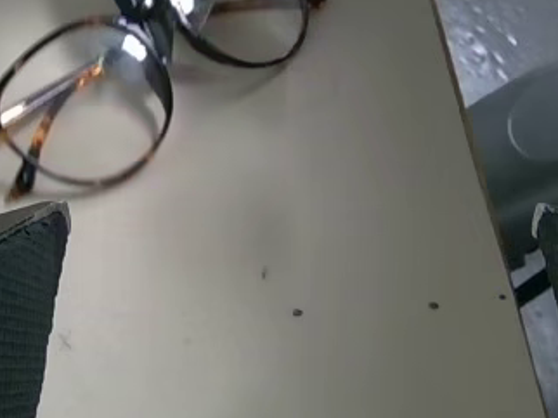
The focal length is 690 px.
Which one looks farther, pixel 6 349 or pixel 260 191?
pixel 260 191

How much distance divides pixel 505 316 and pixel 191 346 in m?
0.082

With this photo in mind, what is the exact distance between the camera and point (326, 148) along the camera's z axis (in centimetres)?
21.0

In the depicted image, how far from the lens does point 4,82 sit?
22.0 cm

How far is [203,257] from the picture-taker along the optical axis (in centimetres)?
19.0

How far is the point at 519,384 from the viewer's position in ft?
0.573

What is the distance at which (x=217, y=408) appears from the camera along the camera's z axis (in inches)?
6.64

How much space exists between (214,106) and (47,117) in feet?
0.176

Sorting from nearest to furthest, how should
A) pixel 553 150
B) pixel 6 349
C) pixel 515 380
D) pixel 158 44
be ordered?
pixel 6 349
pixel 515 380
pixel 158 44
pixel 553 150

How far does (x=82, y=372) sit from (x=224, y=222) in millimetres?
56

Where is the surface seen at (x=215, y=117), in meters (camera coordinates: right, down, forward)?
(-0.020, -0.029, 0.216)

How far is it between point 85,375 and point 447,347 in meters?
0.092

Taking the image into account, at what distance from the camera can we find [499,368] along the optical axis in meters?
0.177

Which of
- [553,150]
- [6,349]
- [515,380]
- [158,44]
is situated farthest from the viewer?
[553,150]

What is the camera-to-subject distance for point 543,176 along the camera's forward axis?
383 mm

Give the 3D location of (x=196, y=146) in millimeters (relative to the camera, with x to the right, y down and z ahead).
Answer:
(-26, -19, 209)

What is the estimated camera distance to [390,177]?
0.673ft

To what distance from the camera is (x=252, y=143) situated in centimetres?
21.1

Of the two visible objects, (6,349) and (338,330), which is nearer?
(6,349)

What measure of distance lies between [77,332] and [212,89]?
9.0 cm

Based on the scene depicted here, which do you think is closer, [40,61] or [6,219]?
[6,219]

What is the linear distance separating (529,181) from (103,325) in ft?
0.934

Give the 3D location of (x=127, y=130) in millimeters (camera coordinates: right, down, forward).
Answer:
(-48, -25, 212)
